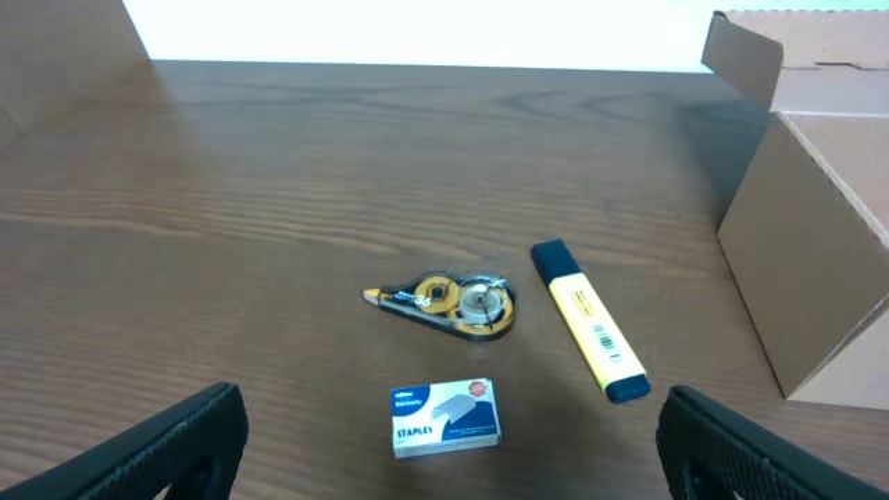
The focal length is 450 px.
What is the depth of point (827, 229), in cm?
21.3
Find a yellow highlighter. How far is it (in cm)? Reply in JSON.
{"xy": [618, 372], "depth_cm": 23.9}
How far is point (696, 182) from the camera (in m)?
0.382
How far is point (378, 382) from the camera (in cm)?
25.5
